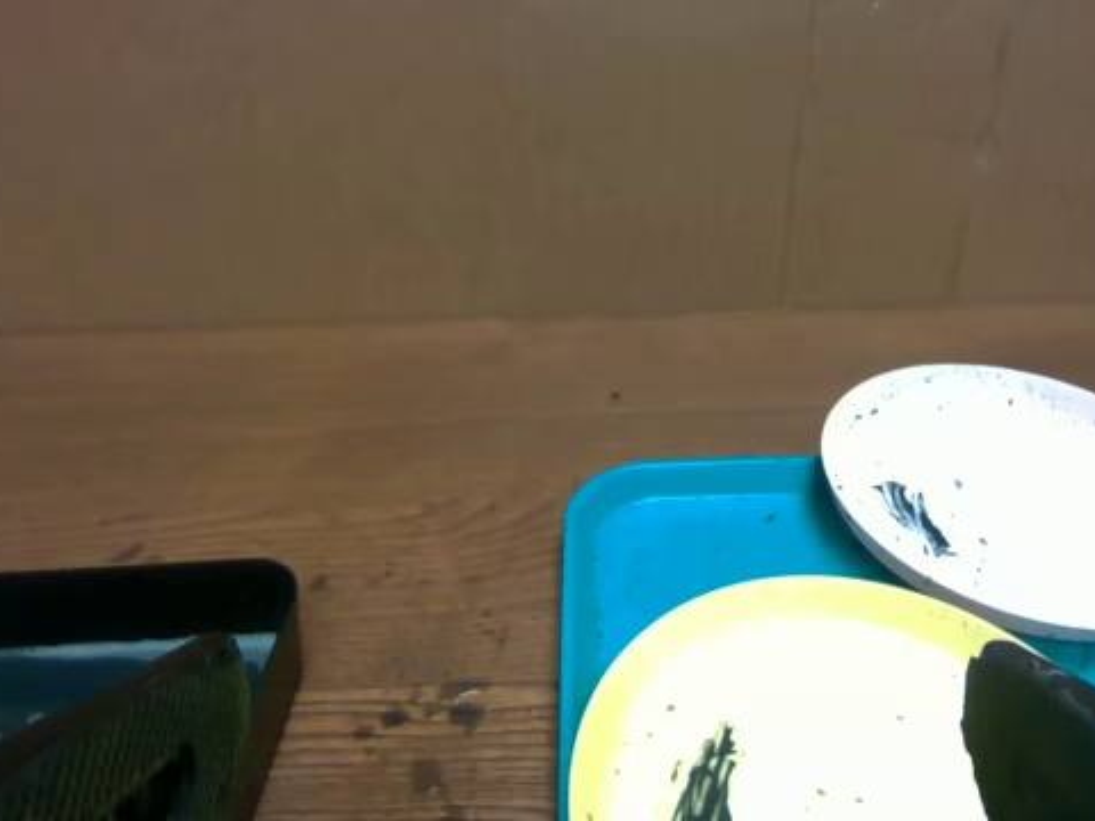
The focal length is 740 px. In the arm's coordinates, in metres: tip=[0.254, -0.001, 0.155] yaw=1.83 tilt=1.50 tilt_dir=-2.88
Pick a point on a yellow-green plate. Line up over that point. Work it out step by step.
Yellow-green plate: at (833, 708)
Where the gripper would land: below the picture
Gap right in the picture ≈ 0.084 m
Gap up in the picture ≈ 0.118 m
Picture right, in the arm's axes = (cos(yaw), sin(yaw)) = (cos(1.83), sin(1.83)) = (-0.256, 0.967)
Picture up, in the arm's axes = (-sin(yaw), cos(yaw)) = (-0.967, -0.256)
Move = gap right × picture right + gap up × picture up = 0.084 × (-0.256, 0.967) + 0.118 × (-0.967, -0.256) = (-0.136, 0.051) m
Goal = tip + move = (0.254, -0.001) + (-0.136, 0.051) = (0.118, 0.050) m
Distance to move = √((-0.136)² + 0.051²) = 0.145 m
Lined up before the move (within 0.02 m)? 0.145 ≥ 0.02, so no
